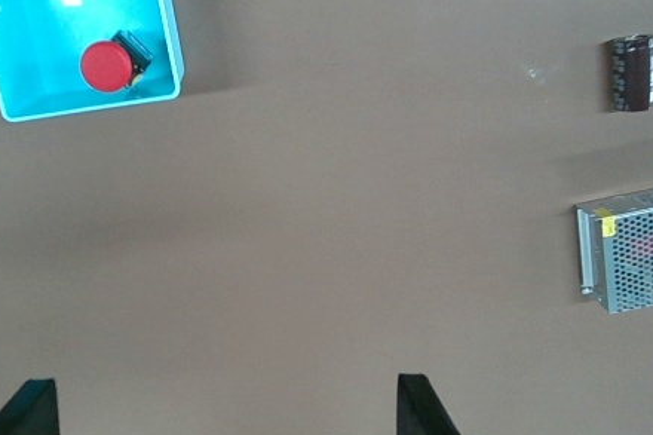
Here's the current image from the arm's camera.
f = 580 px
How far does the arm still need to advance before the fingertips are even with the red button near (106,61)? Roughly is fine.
11 in

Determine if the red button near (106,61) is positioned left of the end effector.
Yes

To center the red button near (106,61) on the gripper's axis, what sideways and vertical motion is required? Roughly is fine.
4 in left, 5 in up

